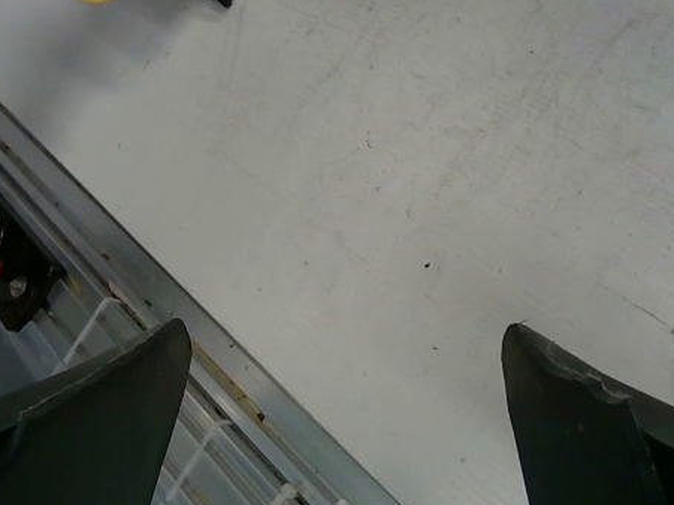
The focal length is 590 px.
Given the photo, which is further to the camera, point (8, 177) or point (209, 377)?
point (8, 177)

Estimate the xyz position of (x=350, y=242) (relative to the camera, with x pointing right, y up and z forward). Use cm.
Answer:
(0.9, 0.6, 37.0)

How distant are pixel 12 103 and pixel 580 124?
553mm

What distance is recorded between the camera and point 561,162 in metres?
0.317

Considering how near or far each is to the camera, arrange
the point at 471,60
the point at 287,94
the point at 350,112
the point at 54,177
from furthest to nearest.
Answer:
the point at 54,177, the point at 287,94, the point at 350,112, the point at 471,60

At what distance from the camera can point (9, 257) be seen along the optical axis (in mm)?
524

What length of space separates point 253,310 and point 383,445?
0.419ft

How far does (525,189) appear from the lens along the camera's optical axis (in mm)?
323

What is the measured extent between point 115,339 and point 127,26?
290 millimetres

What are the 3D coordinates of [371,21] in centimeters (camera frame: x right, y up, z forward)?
(2.4, 16.0, 41.0)

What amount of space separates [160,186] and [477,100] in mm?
255

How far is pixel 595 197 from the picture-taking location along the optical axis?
0.303 meters

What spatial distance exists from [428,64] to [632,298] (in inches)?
7.63

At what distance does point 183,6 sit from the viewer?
51.5 centimetres

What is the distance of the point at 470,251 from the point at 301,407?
140 mm

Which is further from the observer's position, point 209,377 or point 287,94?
point 287,94

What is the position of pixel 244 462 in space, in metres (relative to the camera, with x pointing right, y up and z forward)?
(-0.058, -0.133, 0.369)

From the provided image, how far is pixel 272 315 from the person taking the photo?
38.4cm

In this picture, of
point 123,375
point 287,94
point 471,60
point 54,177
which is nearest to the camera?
point 123,375

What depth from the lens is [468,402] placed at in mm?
306

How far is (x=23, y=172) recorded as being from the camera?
58.0cm

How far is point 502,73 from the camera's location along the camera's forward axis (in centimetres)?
34.9

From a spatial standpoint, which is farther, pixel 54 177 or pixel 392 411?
pixel 54 177
